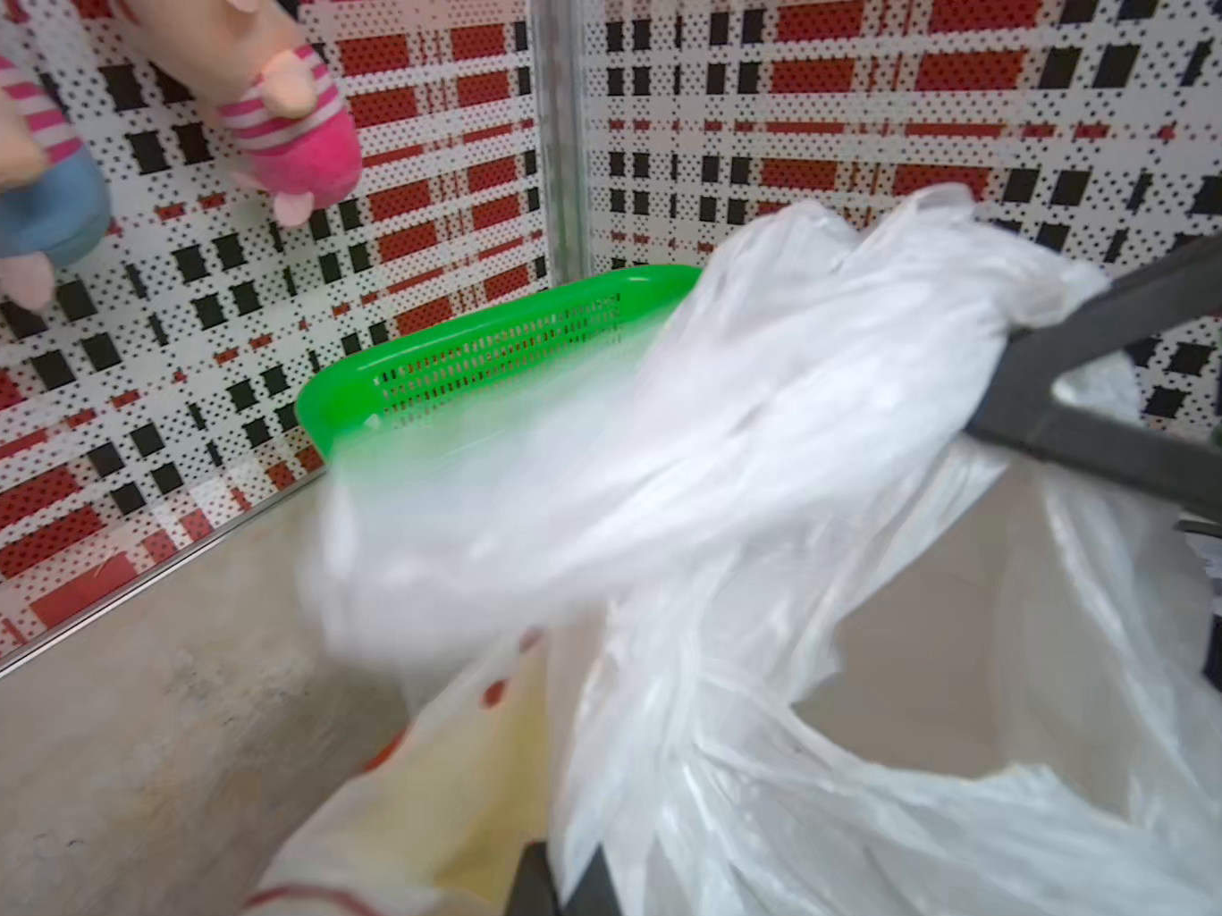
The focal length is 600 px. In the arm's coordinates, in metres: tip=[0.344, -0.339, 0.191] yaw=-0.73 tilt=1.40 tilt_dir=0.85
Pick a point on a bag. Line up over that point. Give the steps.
Bag: at (843, 359)
Spot straight below the gripper: (556, 870)
Error right in the image ≈ 0.052 m
Error up in the image ≈ 0.050 m
Image right, in the arm's axes = (cos(yaw), sin(yaw)) = (cos(-0.73), sin(-0.73)) = (0.745, -0.667)
Image up, in the arm's axes = (-sin(yaw), cos(yaw)) = (0.667, 0.745)
Move = error right * image right + error up * image up = 0.052 * (0.745, -0.667) + 0.050 * (0.667, 0.745) = (0.072, 0.003) m
Target = tip + move = (0.344, -0.339) + (0.072, 0.003) = (0.416, -0.336) m
Length of the move = sqrt(0.072^2 + 0.003^2) = 0.072 m
Lined up before the move (within 0.02 m)? 0.072 >= 0.02, so no
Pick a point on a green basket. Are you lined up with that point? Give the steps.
Green basket: at (396, 382)
Spot straight below the gripper: (556, 870)
Error right in the image ≈ -0.134 m
Error up in the image ≈ 0.412 m
Image right, in the arm's axes = (cos(yaw), sin(yaw)) = (cos(-0.73), sin(-0.73)) = (0.745, -0.667)
Image up, in the arm's axes = (-sin(yaw), cos(yaw)) = (0.667, 0.745)
Move = error right * image right + error up * image up = -0.134 * (0.745, -0.667) + 0.412 * (0.667, 0.745) = (0.175, 0.396) m
Target = tip + move = (0.344, -0.339) + (0.175, 0.396) = (0.519, 0.057) m
Length of the move = sqrt(0.175^2 + 0.396^2) = 0.433 m
Lined up (within 0.02 m)? 0.433 >= 0.02, so no
